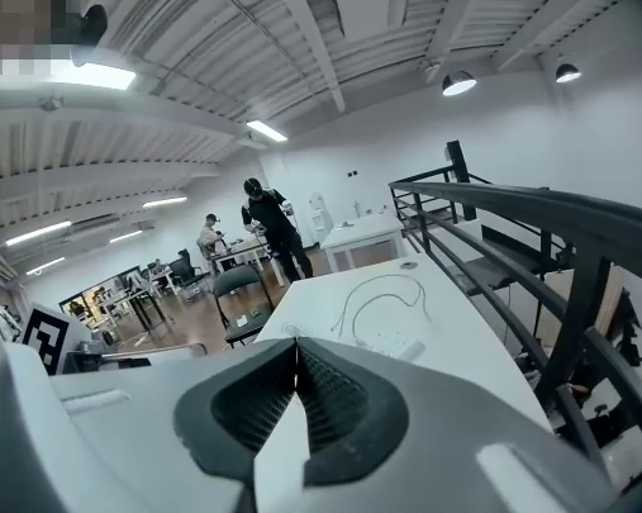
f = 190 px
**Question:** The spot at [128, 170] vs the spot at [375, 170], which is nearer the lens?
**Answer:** The spot at [128, 170] is in front.

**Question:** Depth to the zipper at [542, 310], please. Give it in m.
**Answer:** I can't see the zipper here.

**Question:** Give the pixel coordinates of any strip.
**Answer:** [390, 341]

